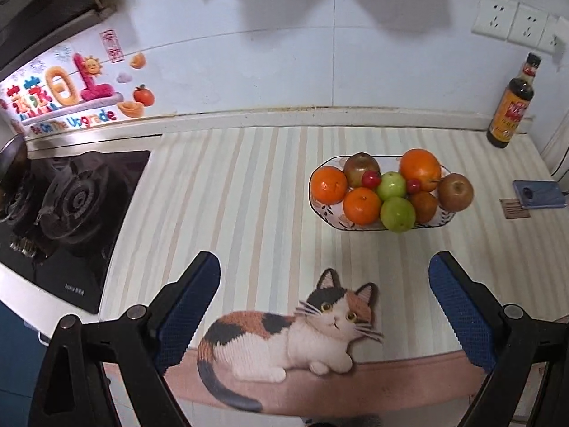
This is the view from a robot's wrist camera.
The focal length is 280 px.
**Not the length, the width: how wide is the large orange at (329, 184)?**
6.2 cm

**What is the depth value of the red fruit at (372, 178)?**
44.0 cm

